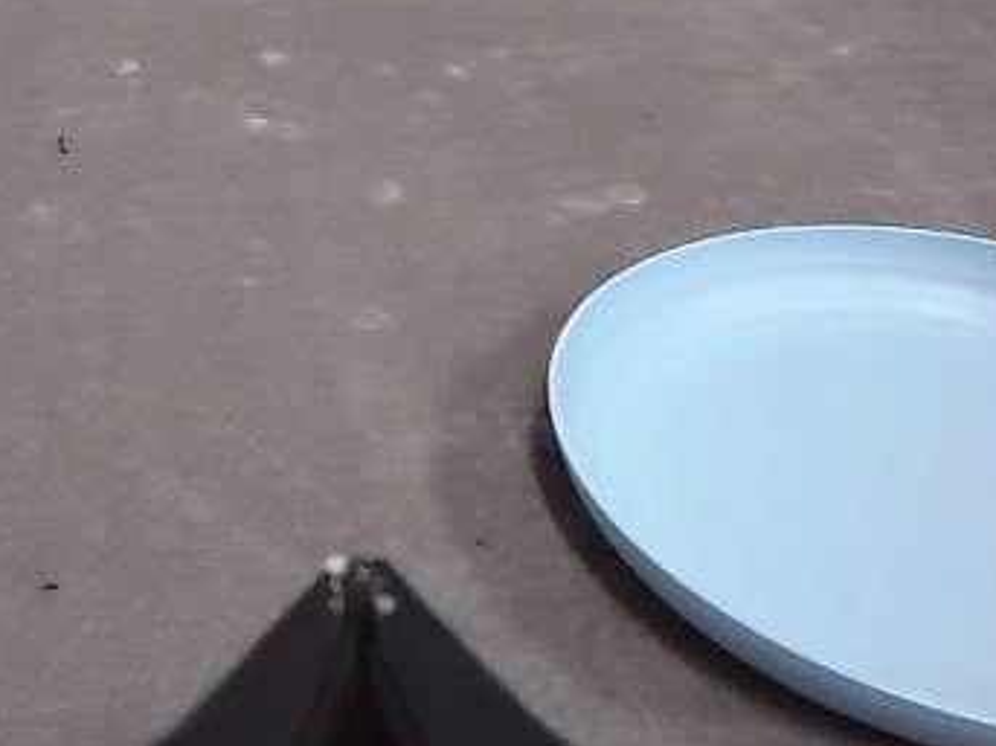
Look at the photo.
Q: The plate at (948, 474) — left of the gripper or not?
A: No
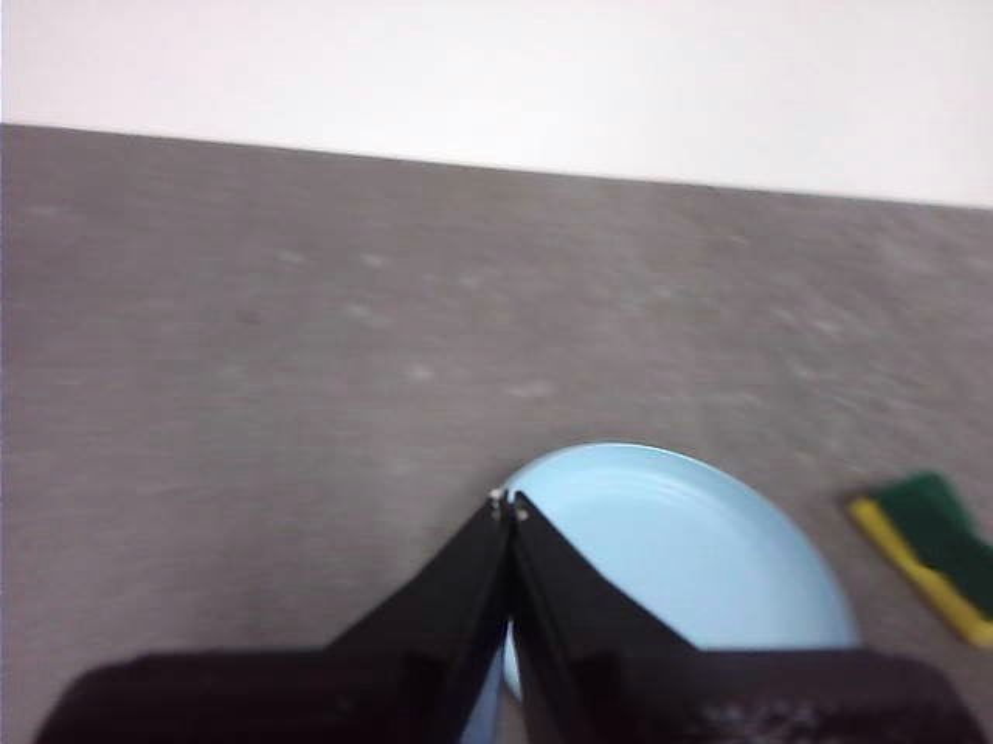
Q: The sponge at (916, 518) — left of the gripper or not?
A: No
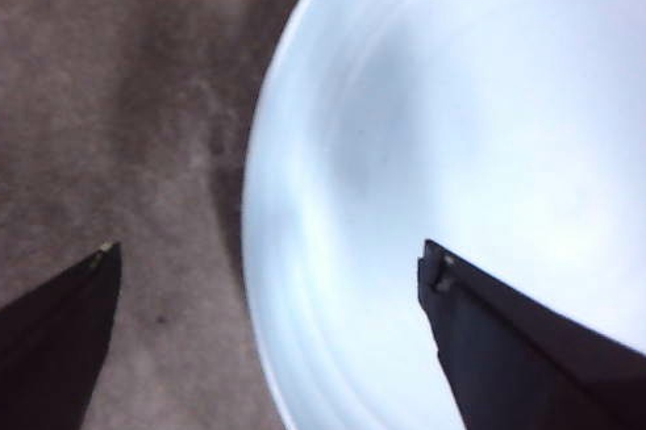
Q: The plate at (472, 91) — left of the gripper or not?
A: No
